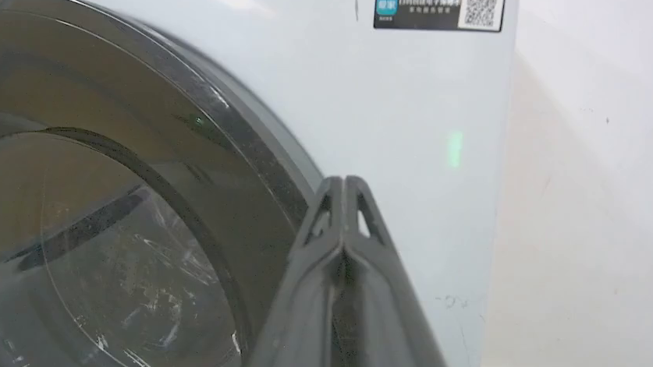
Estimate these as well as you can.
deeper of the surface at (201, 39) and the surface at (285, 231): the surface at (201, 39)
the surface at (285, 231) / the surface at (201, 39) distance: 12.9 cm
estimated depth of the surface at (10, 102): 24.5 cm
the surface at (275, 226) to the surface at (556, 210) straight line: 66.1 cm
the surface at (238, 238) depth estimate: 20.7 cm
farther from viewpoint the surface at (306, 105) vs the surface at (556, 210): the surface at (556, 210)
